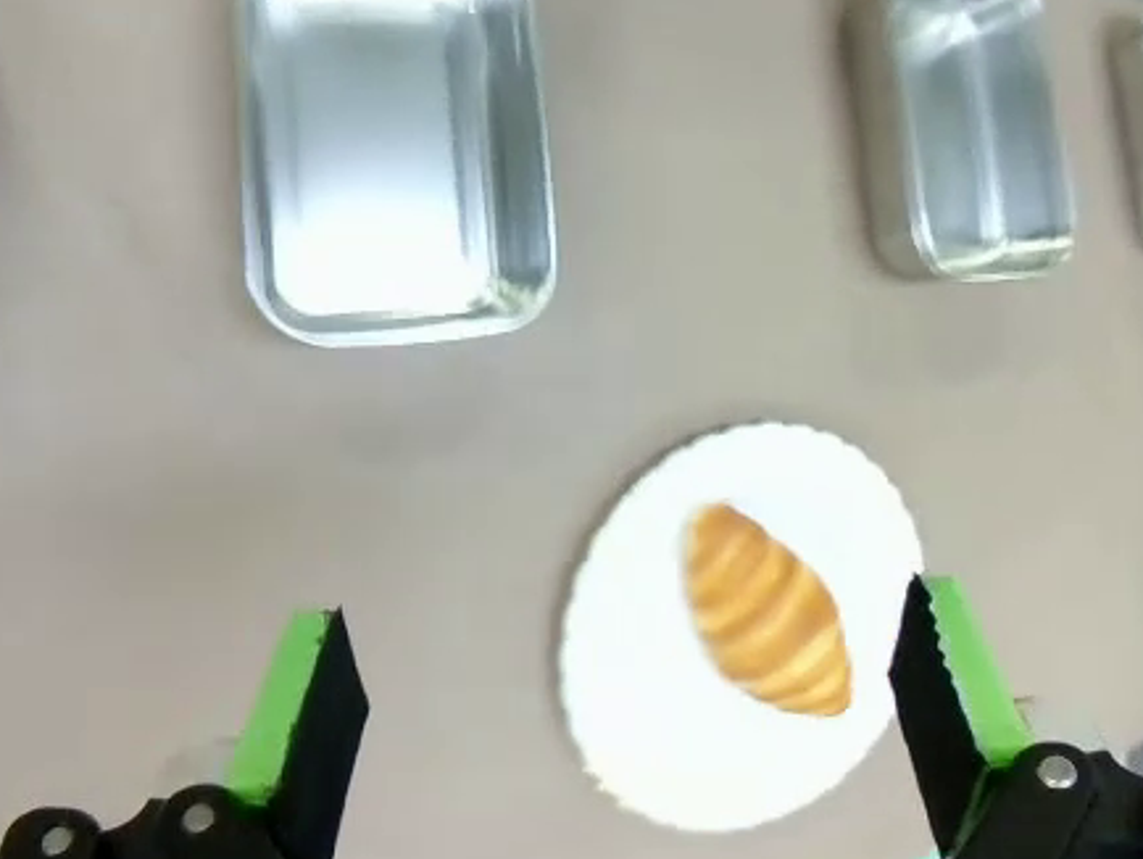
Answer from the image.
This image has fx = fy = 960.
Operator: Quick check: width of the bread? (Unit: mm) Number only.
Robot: 67
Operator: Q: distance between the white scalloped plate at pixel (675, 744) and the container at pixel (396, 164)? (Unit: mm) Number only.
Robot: 324
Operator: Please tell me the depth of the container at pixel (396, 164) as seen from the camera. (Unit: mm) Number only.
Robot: 434
